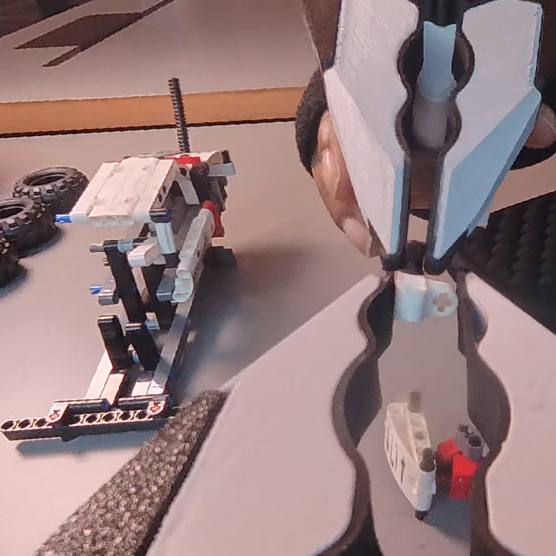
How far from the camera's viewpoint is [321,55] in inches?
7.10

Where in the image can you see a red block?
[462, 475]

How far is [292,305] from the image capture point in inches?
14.78

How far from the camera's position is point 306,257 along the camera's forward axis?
1.388ft

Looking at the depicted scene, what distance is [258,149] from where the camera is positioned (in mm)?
615

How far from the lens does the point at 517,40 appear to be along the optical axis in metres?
0.171

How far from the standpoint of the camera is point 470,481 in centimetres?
20.9
